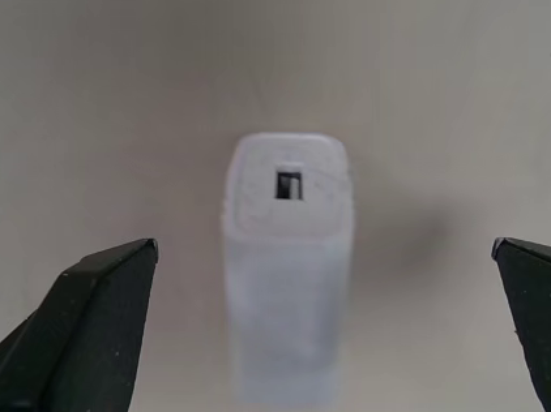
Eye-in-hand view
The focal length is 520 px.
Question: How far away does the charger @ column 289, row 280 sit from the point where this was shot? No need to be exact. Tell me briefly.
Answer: Looking through the camera, the charger @ column 289, row 280 is about 10 centimeters away.

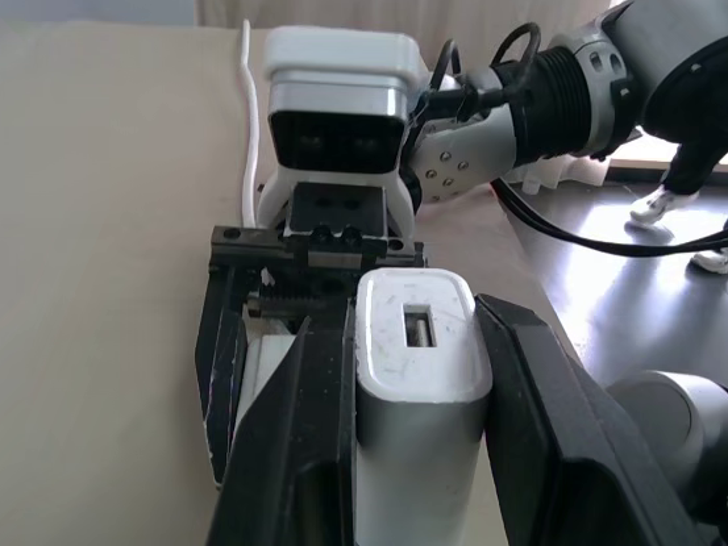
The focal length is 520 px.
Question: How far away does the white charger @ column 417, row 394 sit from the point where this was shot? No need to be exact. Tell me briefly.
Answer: Looking through the camera, the white charger @ column 417, row 394 is about 8 centimeters away.

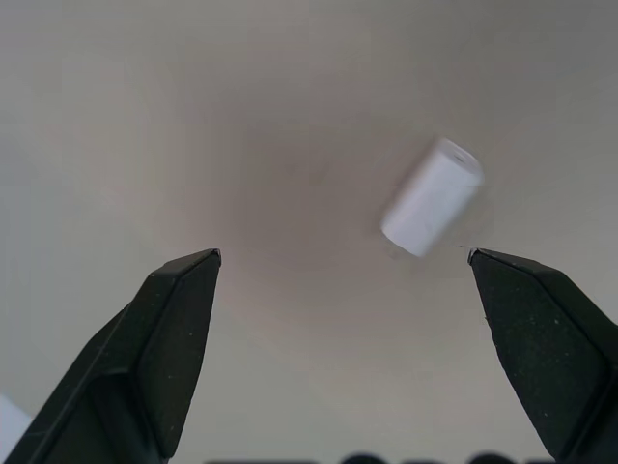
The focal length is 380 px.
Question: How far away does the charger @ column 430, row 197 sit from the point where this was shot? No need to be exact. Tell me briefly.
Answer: Looking through the camera, the charger @ column 430, row 197 is about 15 centimeters away.

